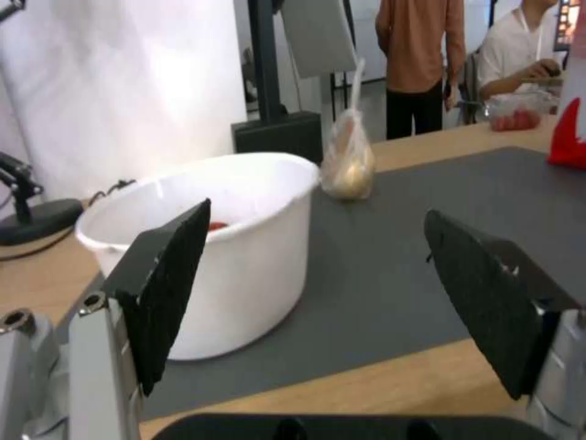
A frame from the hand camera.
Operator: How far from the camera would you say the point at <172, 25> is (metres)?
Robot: 0.705 metres
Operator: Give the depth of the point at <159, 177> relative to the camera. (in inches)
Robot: 14.8 inches
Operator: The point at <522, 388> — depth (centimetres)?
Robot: 8.1 centimetres
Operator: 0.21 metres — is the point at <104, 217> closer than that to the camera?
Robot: no
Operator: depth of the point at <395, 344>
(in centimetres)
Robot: 24.5 centimetres
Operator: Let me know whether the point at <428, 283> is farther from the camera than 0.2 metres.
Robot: yes
